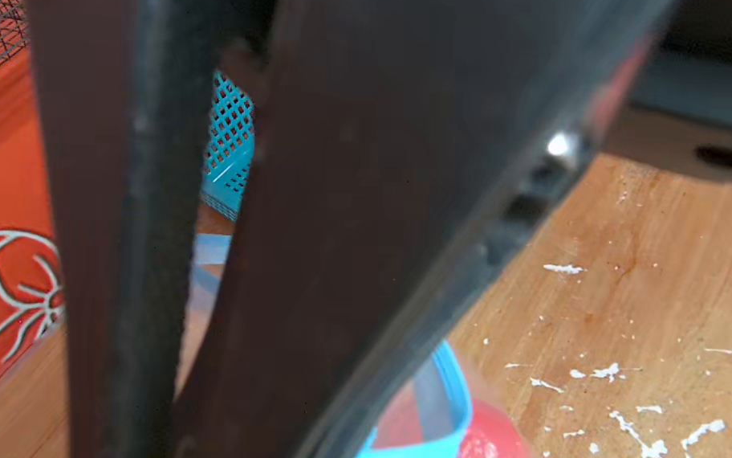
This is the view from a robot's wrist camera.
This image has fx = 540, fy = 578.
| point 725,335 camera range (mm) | 425 |
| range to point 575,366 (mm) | 426 |
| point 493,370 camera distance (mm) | 433 |
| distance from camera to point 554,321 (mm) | 452 |
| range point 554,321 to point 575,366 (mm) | 39 |
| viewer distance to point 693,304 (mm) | 444 |
